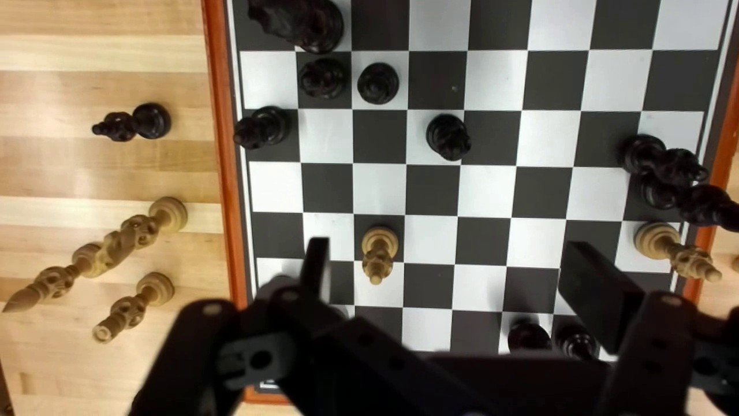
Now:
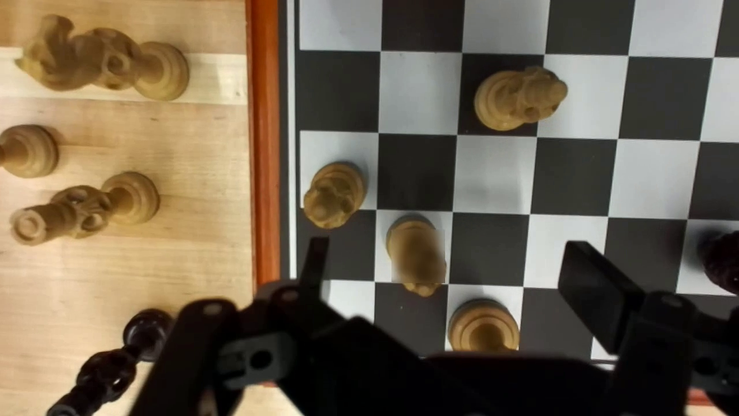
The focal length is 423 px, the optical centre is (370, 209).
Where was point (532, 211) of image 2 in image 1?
[405, 306]
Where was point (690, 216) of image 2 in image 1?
[505, 311]
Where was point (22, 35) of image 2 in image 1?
[81, 191]
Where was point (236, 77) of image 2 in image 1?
[218, 217]
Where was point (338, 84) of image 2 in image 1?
[278, 231]
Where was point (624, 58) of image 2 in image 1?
[456, 218]
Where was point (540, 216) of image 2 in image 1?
[411, 309]
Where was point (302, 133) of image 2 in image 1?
[259, 259]
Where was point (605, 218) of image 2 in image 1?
[451, 311]
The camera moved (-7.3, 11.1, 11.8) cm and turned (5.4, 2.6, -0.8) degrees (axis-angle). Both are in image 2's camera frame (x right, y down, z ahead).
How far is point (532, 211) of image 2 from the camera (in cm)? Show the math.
In image 1: (405, 306)
Lens distortion: small
With the camera's turn undone = (405, 306) rotated by (-5.4, -2.6, 0.8) degrees = (385, 349)
Parallax in x = 385 − 532 = -147 px
Pixels from centre = 385 − 370 = 15 px
Depth = (focal length × move right − pixels from centre × move ahead) ÷ parallax = (423 × (-7.3) − 15 × 11.8) ÷ (-147) = (-3087.9 − 177) ÷ (-147) = -3264.9 ÷ (-147) = 22.2 cm
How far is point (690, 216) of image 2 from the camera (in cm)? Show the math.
In image 1: (505, 311)
Lens distortion: small
With the camera's turn undone = (505, 311) rotated by (-5.4, -2.6, 0.8) degrees = (486, 354)
Parallax in x = 486 − 690 = -204 px
Pixels from centre = 486 − 370 = 116 px
Depth = (focal length × move right − pixels from centre × move ahead) ÷ parallax = (423 × (-7.3) − 116 × 11.8) ÷ (-204) = (-3087.9 − 1368.8) ÷ (-204) = -4456.7 ÷ (-204) = 21.8 cm
